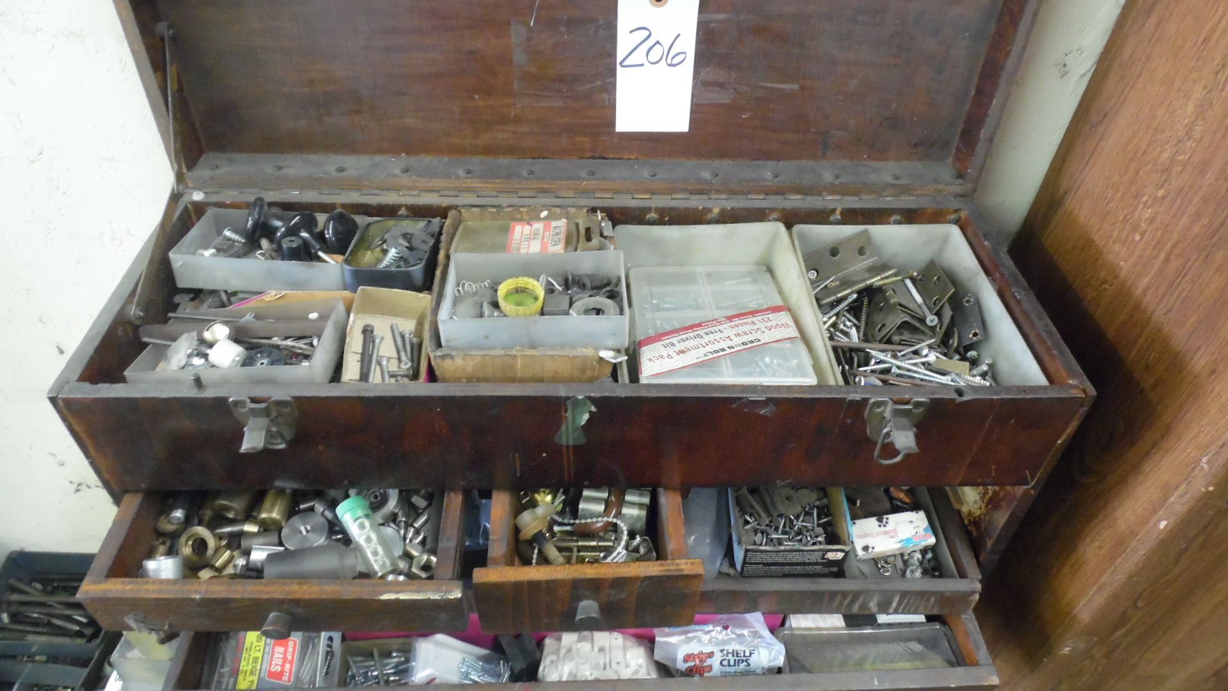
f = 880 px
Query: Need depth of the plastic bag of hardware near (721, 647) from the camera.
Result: 55.3 centimetres
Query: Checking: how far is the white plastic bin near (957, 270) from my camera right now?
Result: 58.4 centimetres
